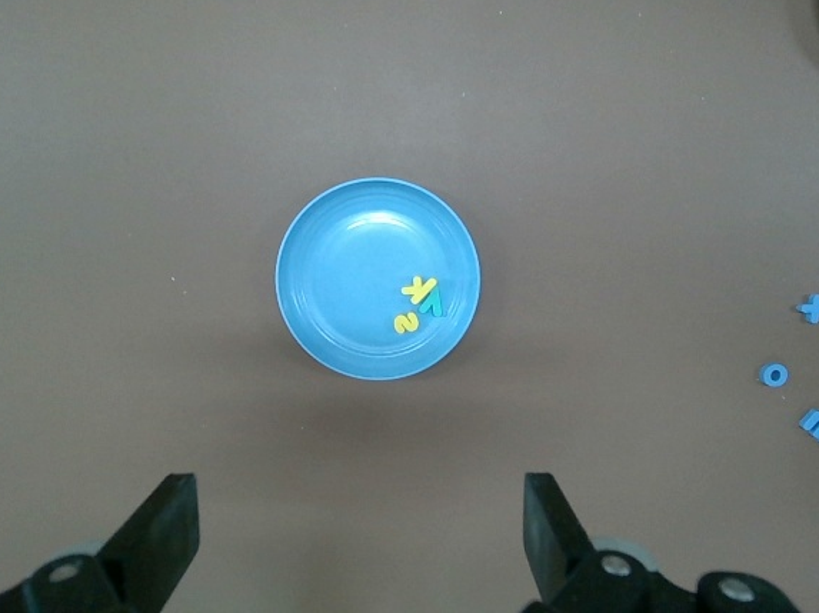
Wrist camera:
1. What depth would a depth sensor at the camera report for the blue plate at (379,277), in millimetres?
552
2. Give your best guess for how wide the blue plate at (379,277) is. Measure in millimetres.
195
